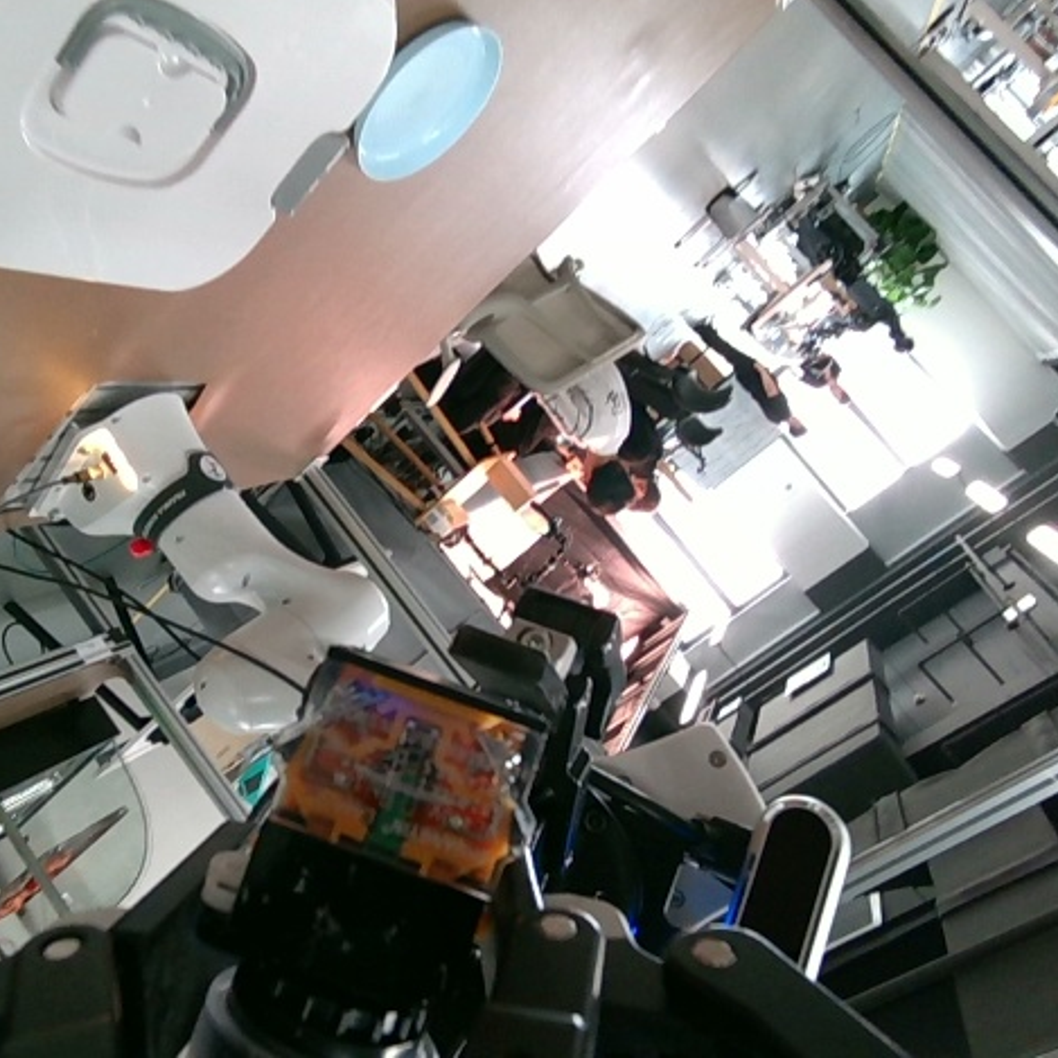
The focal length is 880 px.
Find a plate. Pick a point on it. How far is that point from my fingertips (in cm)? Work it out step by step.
Where the fingertips would meet: pixel (365, 856), depth: about 16.4 cm
Plate: pixel (436, 93), depth: about 88.0 cm
Forward = object depth - fingertip depth = 88.0 - 16.4 = 71.6 cm
Right of the fingertips: about 2.7 cm
Down from the fingertips: about -50.0 cm
Total distance = sqrt(forward^2 + right^2 + down^2) = sqrt(71.6^2 + 2.7^2 + (-50.0)^2) = 87.4 cm
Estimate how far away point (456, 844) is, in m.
0.12
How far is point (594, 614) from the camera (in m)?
0.35
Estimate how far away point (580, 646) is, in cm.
33.5
